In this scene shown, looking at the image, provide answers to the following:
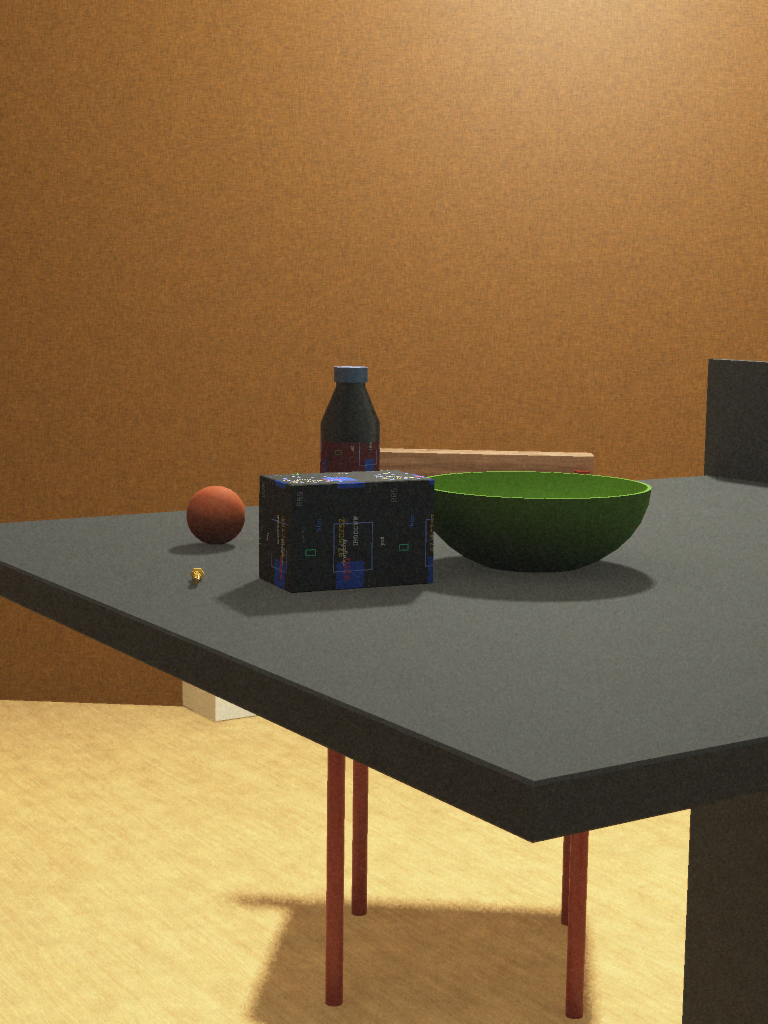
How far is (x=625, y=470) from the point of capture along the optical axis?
13.842ft

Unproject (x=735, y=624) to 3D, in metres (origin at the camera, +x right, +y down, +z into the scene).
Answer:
(0.243, 0.078, 1.122)

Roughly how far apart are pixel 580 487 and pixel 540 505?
18.3cm

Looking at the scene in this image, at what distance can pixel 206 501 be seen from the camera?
4.659 feet

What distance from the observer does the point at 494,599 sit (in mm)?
1202

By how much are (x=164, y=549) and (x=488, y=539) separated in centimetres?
30.4

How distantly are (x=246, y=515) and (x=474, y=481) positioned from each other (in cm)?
29.9

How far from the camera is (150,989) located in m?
2.621

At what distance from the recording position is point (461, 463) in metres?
2.830

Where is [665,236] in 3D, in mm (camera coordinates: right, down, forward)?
(718, -702, 4132)

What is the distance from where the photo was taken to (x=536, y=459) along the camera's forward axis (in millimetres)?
2817

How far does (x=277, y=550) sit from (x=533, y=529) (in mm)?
201

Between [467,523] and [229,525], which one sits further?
[229,525]

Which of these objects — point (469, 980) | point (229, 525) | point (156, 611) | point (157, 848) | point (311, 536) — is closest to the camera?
point (156, 611)

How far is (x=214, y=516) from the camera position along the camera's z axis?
4.647 feet

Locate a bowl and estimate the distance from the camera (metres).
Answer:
[536, 521], 1.264 metres

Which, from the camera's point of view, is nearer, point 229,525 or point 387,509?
point 387,509

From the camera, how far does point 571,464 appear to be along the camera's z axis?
9.229 ft
